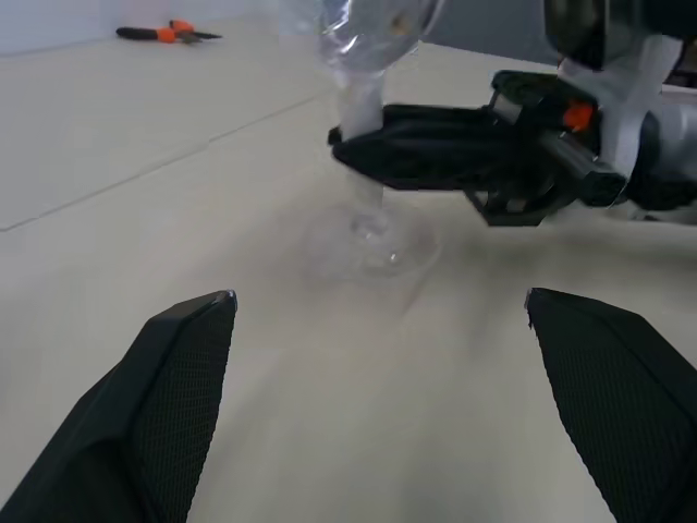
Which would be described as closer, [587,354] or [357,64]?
[587,354]

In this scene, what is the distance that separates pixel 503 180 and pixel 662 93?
88 mm

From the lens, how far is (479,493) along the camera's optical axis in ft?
0.489

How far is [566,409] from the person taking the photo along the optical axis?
0.085 metres

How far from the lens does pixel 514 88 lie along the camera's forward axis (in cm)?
17.2

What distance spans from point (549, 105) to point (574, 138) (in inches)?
0.72

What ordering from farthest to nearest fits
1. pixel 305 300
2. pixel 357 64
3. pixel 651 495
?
pixel 305 300, pixel 357 64, pixel 651 495

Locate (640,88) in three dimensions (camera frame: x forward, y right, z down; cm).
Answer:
(15.8, 11.0, -6.6)

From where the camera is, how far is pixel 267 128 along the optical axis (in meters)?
0.386

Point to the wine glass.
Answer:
(361,107)

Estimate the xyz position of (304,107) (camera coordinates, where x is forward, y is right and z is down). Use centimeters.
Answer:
(43.2, -4.3, -15.9)

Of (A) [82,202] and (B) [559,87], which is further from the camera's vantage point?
(A) [82,202]

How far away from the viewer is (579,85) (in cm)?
17.1

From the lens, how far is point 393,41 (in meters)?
0.150

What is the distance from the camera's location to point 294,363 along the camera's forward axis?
190mm

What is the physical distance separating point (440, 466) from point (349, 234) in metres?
0.144

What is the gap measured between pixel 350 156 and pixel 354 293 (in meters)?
0.081

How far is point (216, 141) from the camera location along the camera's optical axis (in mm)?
359
